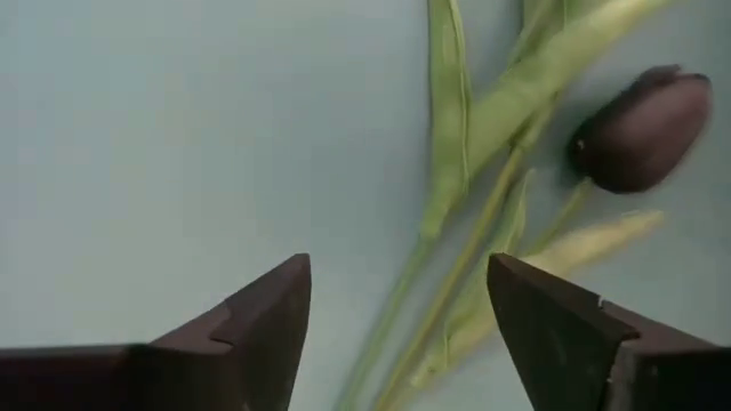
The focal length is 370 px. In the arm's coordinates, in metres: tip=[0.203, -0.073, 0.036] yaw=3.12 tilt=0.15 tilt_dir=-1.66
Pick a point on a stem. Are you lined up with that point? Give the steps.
Stem: at (425, 244)
Going straight down, the gripper lands at: (396, 225)
Offset right in the image ~ 0.013 m
Offset up in the image ~ -0.009 m
Image right, in the arm's axes = (cos(yaw), sin(yaw)) = (cos(3.12), sin(3.12)) = (-1.000, 0.022)
Image up, in the arm's axes = (-sin(yaw), cos(yaw)) = (-0.022, -1.000)
Move = offset right * image right + offset up * image up = 0.013 * (-1.000, 0.022) + (-0.009) * (-0.022, -1.000) = (-0.013, 0.009) m
Target = tip + move = (0.203, -0.073) + (-0.013, 0.009) = (0.190, -0.064) m
Distance to move = sqrt((-0.013)**2 + 0.009**2) = 0.016 m
Lined up (within 0.02 m)? 0.016 < 0.02, so yes
